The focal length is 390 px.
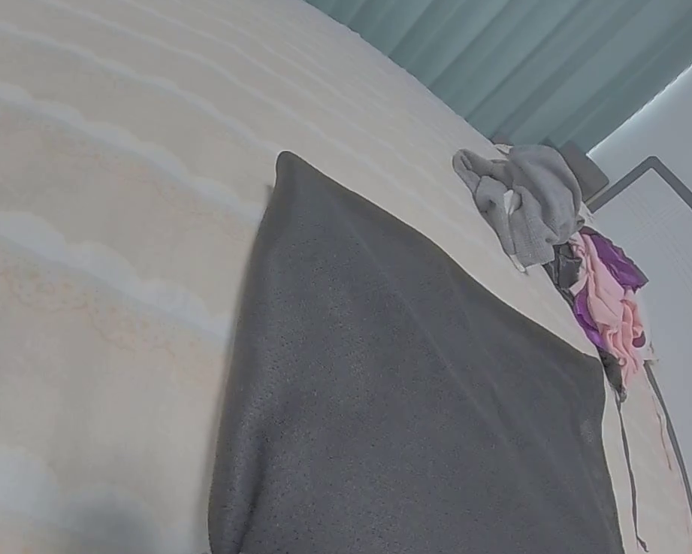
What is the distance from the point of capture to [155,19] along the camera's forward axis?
0.29 metres

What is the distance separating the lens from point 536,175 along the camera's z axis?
52.9 centimetres

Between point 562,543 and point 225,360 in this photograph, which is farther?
point 562,543

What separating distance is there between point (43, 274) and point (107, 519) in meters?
0.08

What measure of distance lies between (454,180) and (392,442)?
1.496 ft

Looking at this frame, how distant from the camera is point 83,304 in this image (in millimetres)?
102

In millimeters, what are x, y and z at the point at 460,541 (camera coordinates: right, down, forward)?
(53, 101, 137)

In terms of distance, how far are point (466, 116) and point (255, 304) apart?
5.824 feet

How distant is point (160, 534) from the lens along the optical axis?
2.98 inches

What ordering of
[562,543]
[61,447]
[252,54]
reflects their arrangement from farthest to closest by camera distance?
1. [252,54]
2. [562,543]
3. [61,447]

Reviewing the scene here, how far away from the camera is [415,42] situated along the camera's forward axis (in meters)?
1.47

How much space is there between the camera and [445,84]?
1584mm

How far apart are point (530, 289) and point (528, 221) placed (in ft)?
0.26

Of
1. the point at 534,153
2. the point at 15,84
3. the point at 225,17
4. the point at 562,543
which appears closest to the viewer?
the point at 15,84

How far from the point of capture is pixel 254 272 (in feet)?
0.52

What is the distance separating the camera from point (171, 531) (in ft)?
0.26

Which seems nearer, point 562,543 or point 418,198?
point 562,543

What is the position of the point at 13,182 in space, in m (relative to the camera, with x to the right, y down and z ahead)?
(-0.117, -0.042, 0.110)

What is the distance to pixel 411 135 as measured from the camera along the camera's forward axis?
1.774 ft

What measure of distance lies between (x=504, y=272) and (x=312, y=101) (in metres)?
0.26

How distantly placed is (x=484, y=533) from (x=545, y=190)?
0.47m

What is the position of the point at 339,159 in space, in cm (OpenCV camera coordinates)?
(-0.2, -9.0, 31.0)

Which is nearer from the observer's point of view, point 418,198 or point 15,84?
point 15,84
